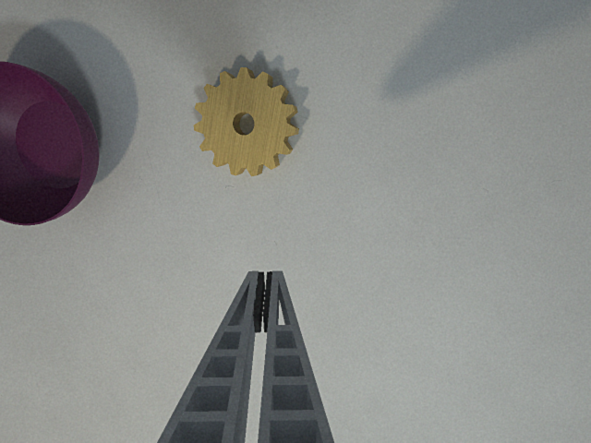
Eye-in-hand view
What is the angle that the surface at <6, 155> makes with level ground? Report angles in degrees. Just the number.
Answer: 42
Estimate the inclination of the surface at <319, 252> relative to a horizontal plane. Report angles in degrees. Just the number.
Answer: 0
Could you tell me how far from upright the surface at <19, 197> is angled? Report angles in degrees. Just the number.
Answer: 35
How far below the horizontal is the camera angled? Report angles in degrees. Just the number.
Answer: 74
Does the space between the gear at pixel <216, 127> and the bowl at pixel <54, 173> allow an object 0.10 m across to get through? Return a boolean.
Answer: False
